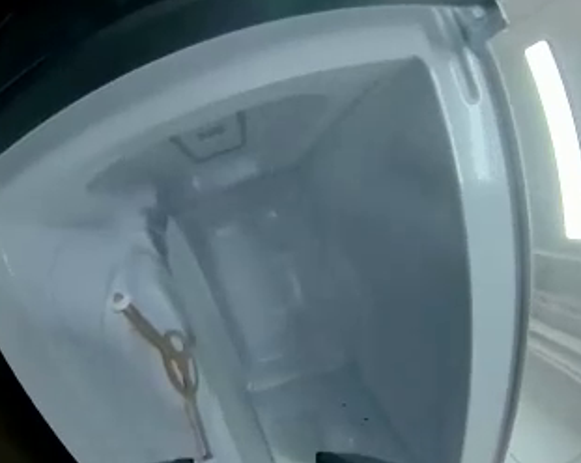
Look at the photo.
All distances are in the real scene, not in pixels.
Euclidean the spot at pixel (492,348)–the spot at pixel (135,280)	228 millimeters
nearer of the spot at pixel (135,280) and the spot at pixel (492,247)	the spot at pixel (492,247)
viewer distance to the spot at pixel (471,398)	108 millimeters
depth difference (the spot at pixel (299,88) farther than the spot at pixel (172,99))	20 millimeters
